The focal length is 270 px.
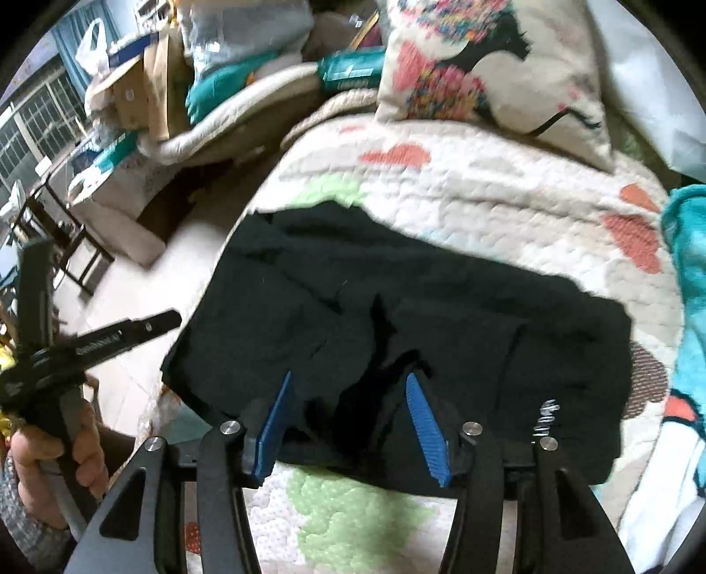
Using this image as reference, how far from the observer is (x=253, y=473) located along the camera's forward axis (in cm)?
6.1

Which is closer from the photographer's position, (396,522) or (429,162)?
(396,522)

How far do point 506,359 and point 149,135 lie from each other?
100.6 centimetres

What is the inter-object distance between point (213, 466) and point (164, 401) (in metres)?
0.225

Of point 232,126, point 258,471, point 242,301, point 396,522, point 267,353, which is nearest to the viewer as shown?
point 258,471

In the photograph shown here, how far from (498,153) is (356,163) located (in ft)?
0.614

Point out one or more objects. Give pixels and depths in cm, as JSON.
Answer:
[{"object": "quilted cream cover", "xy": [463, 190], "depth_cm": 24.5}, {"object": "quilt", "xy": [486, 186], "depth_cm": 23.6}, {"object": "pants", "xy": [441, 309], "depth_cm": 17.9}]

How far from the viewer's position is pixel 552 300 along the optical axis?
0.460ft

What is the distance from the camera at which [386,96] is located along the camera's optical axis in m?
0.331

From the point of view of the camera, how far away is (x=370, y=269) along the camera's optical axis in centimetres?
20.2

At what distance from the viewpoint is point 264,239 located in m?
0.215

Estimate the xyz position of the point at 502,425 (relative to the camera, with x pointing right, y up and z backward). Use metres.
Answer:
(0.093, -0.074, -0.134)

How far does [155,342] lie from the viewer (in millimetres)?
720

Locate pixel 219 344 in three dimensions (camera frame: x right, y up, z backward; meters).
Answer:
(-0.107, -0.033, -0.204)

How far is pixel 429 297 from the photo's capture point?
0.186 metres

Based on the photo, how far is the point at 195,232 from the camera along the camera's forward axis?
0.954 meters

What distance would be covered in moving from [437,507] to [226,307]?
0.223m

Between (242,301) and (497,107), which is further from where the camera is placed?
(497,107)
